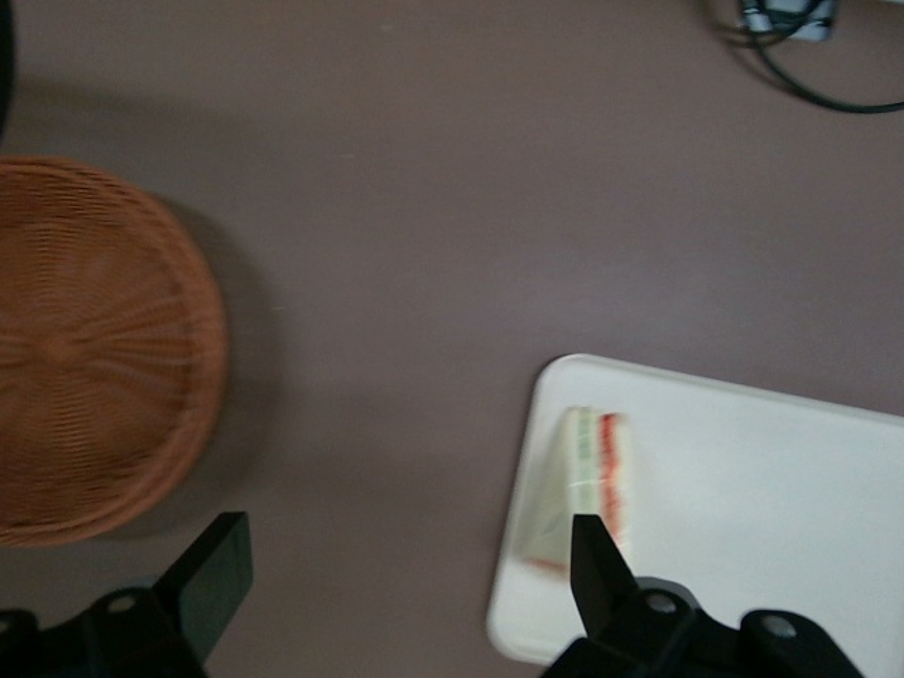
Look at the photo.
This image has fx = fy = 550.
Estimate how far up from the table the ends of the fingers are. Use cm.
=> 30 centimetres
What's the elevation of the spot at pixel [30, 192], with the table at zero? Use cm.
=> 4 centimetres
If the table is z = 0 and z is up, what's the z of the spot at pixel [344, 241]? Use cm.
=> 0 centimetres
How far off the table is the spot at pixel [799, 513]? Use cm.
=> 0 centimetres
